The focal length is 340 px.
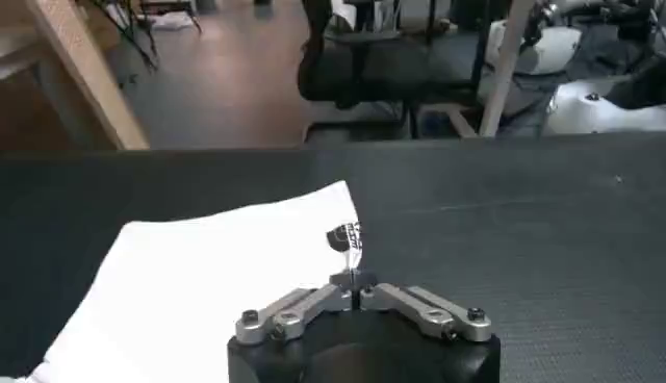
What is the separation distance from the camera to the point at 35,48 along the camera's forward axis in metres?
0.823

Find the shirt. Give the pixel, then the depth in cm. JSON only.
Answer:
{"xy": [209, 281], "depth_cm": 22.1}

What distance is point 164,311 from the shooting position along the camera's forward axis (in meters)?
0.207

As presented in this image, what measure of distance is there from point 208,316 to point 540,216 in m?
0.233

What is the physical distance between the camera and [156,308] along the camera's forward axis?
0.208 metres

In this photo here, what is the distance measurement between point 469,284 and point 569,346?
56mm

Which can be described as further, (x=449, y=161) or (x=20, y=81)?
(x=20, y=81)

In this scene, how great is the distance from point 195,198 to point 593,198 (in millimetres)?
312

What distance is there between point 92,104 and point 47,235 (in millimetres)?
792

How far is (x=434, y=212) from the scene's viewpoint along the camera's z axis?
0.251 meters

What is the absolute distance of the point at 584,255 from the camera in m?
0.214

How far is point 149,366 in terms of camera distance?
0.595ft

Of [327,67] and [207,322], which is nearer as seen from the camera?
[207,322]

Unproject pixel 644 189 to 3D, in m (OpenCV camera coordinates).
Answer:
(0.234, -0.005, 0.255)

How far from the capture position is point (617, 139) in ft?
1.000

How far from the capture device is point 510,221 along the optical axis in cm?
24.0

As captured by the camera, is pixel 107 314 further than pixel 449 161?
No

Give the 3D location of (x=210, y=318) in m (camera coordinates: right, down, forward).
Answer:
(-0.074, 0.073, 0.201)
